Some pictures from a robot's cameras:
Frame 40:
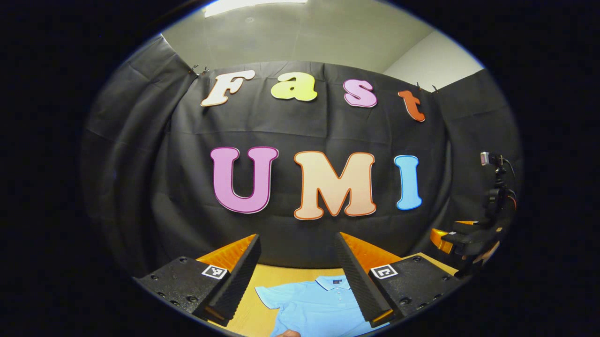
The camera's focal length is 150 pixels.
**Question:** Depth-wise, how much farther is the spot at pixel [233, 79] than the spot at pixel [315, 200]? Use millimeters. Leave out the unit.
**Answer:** 193

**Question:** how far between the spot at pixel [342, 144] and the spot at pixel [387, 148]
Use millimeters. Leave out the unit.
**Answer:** 212

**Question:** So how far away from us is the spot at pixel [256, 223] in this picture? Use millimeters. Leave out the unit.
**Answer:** 541

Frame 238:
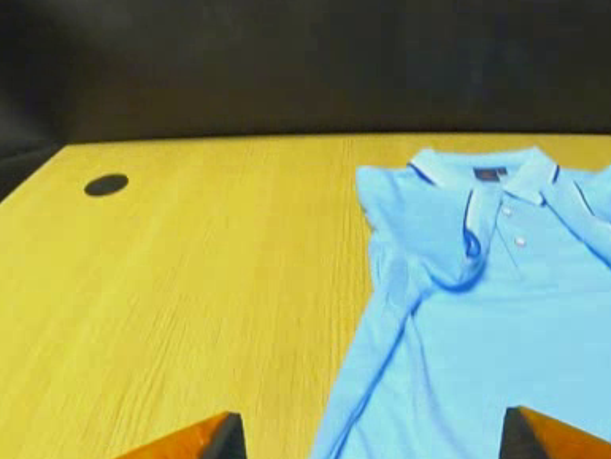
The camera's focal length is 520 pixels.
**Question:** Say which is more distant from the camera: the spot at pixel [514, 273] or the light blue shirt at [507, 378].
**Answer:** spot at pixel [514, 273]

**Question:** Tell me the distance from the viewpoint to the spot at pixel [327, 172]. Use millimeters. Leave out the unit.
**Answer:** 542

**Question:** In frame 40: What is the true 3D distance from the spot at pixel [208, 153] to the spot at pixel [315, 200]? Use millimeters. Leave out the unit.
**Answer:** 522

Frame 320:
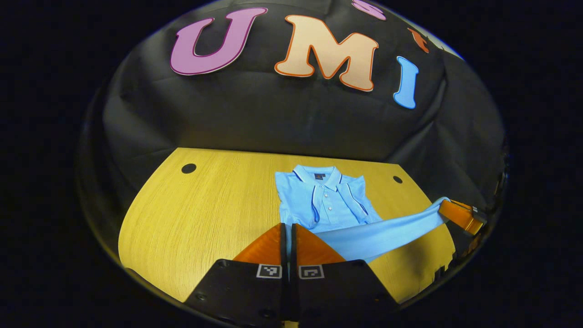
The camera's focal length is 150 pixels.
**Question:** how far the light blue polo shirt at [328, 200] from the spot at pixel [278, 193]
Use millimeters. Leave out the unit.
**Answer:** 133

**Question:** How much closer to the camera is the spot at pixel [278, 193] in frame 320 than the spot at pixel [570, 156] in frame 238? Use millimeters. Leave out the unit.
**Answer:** 174

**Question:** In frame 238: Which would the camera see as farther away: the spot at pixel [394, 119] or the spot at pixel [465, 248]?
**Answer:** spot at pixel [394, 119]

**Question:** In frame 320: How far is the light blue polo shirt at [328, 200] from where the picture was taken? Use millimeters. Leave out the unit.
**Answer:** 372

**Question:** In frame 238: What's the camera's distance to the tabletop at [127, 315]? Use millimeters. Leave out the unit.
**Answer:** 364

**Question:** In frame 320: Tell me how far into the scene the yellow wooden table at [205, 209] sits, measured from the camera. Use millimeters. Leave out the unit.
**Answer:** 287

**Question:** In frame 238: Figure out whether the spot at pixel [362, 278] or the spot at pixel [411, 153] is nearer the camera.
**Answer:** spot at pixel [362, 278]

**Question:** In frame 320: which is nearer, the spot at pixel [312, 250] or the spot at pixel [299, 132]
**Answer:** spot at pixel [312, 250]

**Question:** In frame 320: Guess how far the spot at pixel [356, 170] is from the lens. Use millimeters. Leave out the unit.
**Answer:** 532

